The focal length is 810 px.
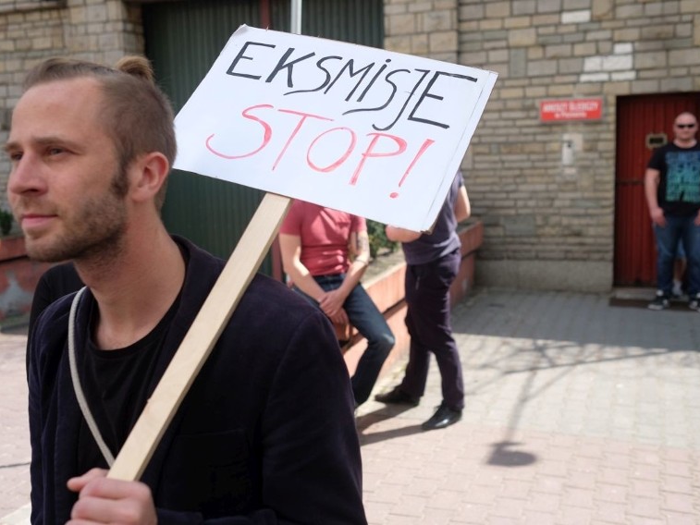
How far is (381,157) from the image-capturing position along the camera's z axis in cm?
171

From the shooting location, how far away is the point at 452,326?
8555mm

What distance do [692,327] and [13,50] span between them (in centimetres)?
1061

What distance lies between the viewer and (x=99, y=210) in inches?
58.7

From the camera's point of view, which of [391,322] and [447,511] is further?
[391,322]

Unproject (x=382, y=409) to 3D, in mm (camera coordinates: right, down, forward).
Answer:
(235, 1073, 5865)

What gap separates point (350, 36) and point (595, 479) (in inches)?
309

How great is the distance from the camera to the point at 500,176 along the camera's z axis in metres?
10.4

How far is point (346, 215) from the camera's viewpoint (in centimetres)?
496

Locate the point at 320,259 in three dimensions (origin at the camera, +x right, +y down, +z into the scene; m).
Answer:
(-0.18, -0.02, 4.91)

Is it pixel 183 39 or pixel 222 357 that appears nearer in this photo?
pixel 222 357

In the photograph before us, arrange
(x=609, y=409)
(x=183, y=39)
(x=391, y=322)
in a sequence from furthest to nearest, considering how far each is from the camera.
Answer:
(x=183, y=39) > (x=391, y=322) > (x=609, y=409)

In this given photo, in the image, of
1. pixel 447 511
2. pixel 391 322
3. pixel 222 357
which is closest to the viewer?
pixel 222 357

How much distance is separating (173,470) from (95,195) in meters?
0.52

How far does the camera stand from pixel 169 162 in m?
1.63

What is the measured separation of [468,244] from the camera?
9781mm

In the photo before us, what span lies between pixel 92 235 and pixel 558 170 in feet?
30.3

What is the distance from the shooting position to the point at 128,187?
1533 mm

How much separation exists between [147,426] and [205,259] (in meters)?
0.40

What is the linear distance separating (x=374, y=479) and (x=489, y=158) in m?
6.42

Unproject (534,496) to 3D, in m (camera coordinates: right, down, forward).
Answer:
(1.02, 1.30, 4.47)

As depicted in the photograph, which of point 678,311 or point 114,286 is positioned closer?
point 114,286

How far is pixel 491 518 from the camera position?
13.9 feet
